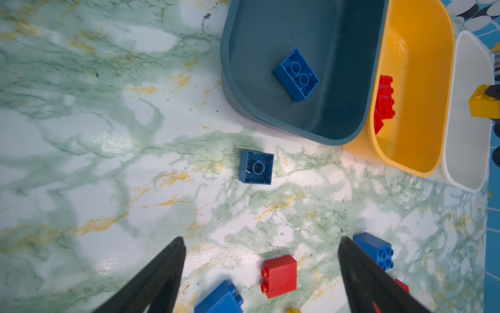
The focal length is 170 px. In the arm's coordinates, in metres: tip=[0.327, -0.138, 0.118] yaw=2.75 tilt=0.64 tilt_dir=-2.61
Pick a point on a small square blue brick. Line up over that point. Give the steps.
Small square blue brick: at (256, 167)
Spot straight below the gripper: (218, 199)
Error right in the picture ≈ 0.040 m
Error up in the picture ≈ 0.032 m
Picture right, in the arm's axes = (cos(yaw), sin(yaw)) = (cos(2.75), sin(2.75)) = (-0.924, 0.382)
Picture up, in the arm's axes = (-sin(yaw), cos(yaw)) = (-0.382, -0.924)
Move = error right × picture right + error up × picture up = 0.040 × (-0.924, 0.382) + 0.032 × (-0.382, -0.924) = (-0.049, -0.014) m
Goal = tip + move = (0.327, -0.138) + (-0.049, -0.014) = (0.278, -0.152) m
Distance to move = √((-0.049)² + (-0.014)²) = 0.051 m
Lined up before moving (within 0.02 m)? 0.051 ≥ 0.02, so no
